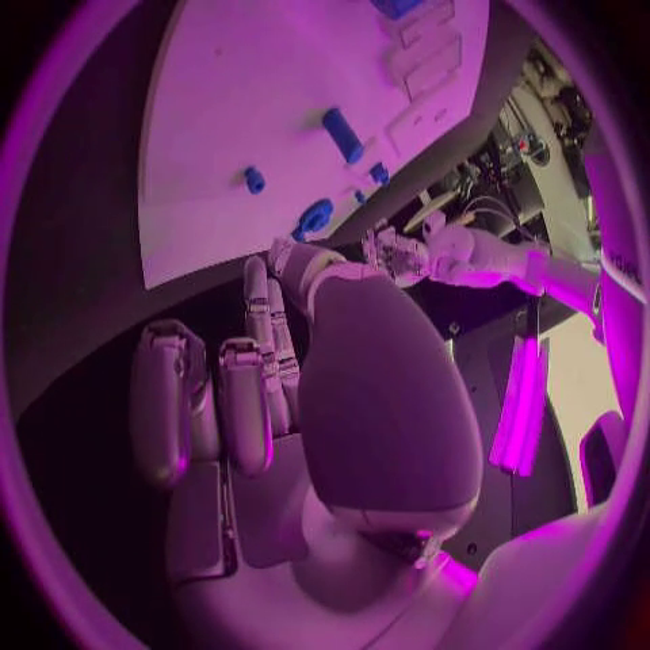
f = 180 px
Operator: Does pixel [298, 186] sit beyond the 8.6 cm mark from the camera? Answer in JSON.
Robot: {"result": true}
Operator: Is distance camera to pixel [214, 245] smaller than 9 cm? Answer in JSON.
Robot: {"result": false}
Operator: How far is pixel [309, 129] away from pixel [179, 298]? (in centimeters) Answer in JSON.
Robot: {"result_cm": 25.2}
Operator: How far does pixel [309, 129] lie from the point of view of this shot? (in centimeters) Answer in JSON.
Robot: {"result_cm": 12.1}
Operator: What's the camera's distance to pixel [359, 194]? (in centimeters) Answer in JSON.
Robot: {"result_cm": 26.6}
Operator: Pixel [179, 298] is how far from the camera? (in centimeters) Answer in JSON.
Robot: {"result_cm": 22.7}
